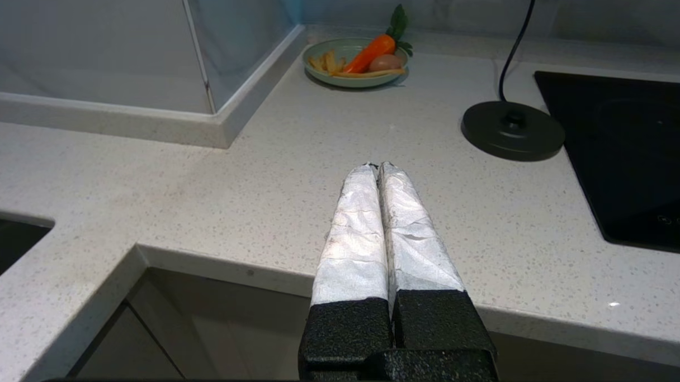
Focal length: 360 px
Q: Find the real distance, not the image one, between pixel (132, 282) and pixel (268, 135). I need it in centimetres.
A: 25.0
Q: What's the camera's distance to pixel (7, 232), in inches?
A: 16.0
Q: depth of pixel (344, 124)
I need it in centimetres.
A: 53.9
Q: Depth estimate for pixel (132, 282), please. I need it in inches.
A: 15.0
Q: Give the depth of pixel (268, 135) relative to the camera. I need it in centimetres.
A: 51.7
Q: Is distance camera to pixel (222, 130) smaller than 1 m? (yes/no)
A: yes
